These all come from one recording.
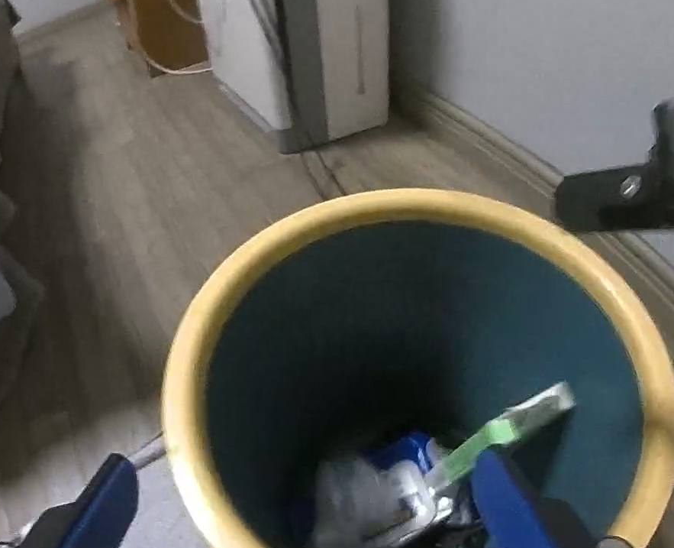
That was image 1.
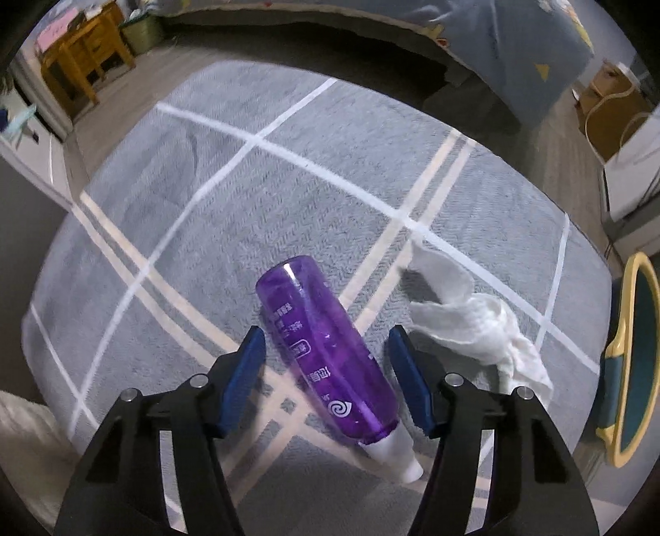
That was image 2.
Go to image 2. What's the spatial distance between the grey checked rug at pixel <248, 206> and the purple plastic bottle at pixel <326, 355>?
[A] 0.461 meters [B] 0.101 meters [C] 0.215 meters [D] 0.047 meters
B
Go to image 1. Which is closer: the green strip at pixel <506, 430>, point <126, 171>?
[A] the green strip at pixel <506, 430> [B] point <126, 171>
A
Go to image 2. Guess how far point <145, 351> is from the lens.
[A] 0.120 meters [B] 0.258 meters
A
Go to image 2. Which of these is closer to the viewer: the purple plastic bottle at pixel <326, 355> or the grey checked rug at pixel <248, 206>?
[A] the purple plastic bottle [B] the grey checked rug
A
